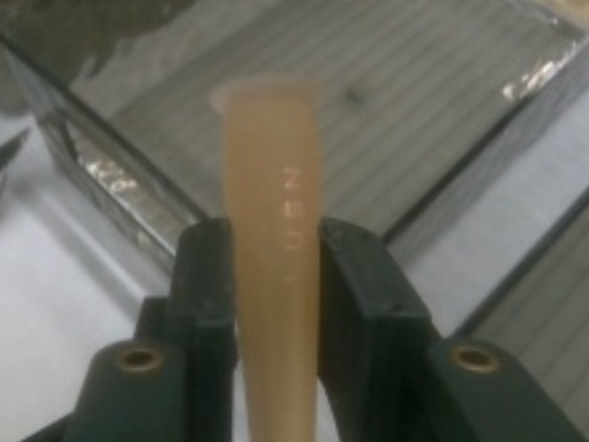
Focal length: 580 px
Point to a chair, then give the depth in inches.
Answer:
This image doesn't seem to have a chair in it.
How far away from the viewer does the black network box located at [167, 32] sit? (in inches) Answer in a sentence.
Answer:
I can't find the black network box in this picture.
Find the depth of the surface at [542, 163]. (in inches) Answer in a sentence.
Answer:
The surface at [542, 163] lies at roughly 11.0 in from the camera.
